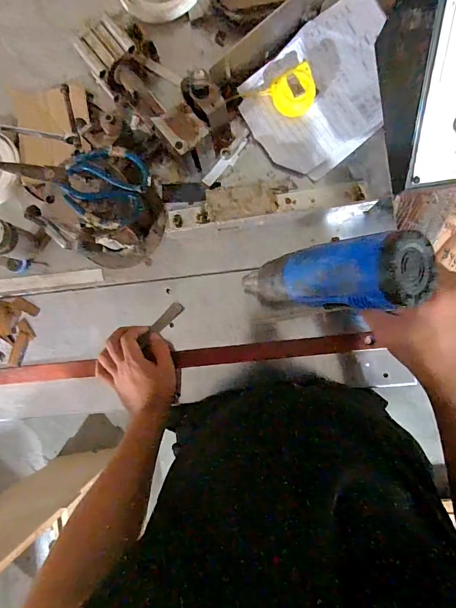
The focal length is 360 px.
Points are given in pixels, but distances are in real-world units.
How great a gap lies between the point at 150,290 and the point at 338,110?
1.462 ft

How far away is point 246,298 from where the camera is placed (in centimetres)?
61.8

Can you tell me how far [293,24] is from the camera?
586 mm

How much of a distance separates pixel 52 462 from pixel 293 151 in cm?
148.0

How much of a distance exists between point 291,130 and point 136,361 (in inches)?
18.33

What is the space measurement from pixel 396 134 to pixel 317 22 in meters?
0.28

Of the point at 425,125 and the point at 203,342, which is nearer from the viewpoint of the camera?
the point at 425,125

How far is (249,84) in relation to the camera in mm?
598

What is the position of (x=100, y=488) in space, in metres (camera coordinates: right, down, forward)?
(-0.157, 0.228, 0.439)

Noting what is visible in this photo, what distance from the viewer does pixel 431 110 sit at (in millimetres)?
414

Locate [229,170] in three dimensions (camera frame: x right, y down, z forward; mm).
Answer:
(3, -231, 619)

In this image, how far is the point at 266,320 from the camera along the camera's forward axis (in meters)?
0.62

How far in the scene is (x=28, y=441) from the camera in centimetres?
145.1

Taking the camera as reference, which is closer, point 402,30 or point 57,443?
point 402,30

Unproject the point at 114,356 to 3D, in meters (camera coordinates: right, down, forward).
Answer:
(-0.184, 0.084, 0.575)

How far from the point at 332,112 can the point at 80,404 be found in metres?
0.66

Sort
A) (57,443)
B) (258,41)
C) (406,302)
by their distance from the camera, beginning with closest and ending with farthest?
(406,302), (258,41), (57,443)

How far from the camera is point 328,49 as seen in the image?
601mm

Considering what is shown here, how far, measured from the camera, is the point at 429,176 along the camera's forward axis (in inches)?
18.26

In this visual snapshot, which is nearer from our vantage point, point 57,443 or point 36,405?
point 36,405

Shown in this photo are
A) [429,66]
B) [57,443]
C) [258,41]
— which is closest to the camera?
[429,66]

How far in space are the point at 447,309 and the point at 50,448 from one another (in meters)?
1.55

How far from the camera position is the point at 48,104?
0.65 meters
